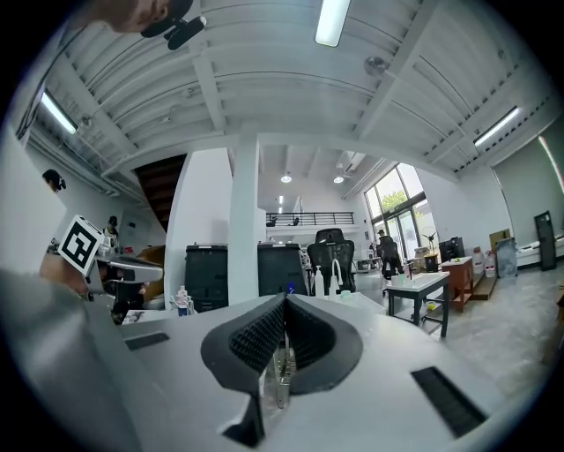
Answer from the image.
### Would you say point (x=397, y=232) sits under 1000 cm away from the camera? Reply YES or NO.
YES

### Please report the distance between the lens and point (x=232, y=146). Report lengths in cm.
162.8 cm

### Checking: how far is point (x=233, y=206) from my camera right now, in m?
1.142 m

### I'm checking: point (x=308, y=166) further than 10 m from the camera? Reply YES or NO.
NO

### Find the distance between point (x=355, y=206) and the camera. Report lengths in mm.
7313 mm

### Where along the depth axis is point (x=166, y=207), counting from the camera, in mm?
2250 mm

